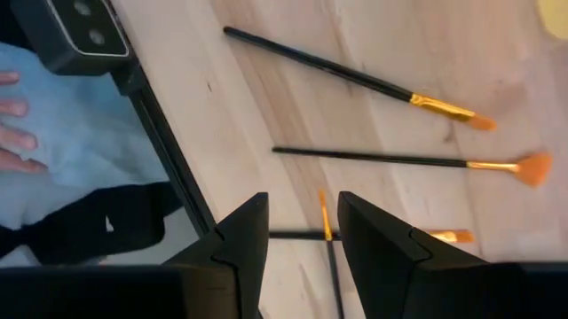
tcp to the fan brush near column 399, row 159 along the approach axis, how far
Answer:
0.085 meters in the pointing direction.
how far left or right do the fingers have to go to be in line with the black frame rail near column 169, row 151
Answer:
Around 0.099 meters left.
Would the gripper have to move left or right to meet the fan brush near column 399, row 159?
Answer:
Right, no doubt.
how much further does the gripper need to advance to be level with the black frame rail near column 169, row 151
Answer:
0.115 meters in the pointing direction.
